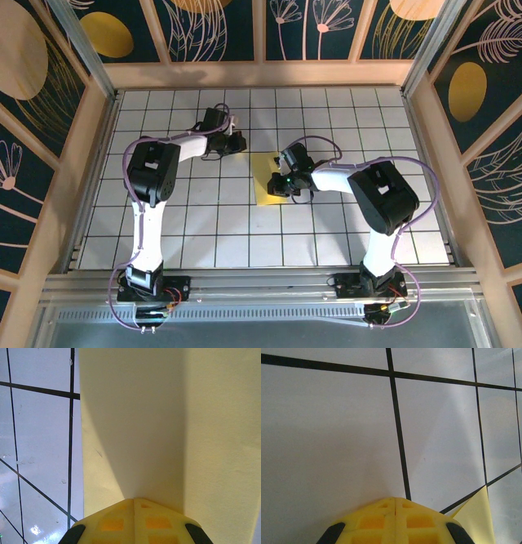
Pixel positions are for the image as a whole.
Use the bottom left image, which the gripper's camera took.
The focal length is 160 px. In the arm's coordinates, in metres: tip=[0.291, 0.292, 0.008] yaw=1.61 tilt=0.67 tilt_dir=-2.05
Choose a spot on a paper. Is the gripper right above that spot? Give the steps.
Paper: pixel (163, 421)
Going straight down, the gripper lands at: (135, 506)
Error right in the image ≈ 0.018 m
Error up in the image ≈ 0.048 m
Image right, in the arm's axes = (cos(yaw), sin(yaw)) = (cos(1.61), sin(1.61)) = (-0.039, 0.999)
Image up, in the arm's axes = (-sin(yaw), cos(yaw)) = (-0.999, -0.039)
Move = error right * image right + error up * image up = 0.018 * (-0.039, 0.999) + 0.048 * (-0.999, -0.039) = (-0.049, 0.016) m
Goal = tip + move = (0.291, 0.292) + (-0.049, 0.016) = (0.242, 0.308) m
Distance to move = sqrt((-0.049)^2 + 0.016^2) = 0.052 m
Lined up (within 0.02 m)? 0.052 >= 0.02, so no
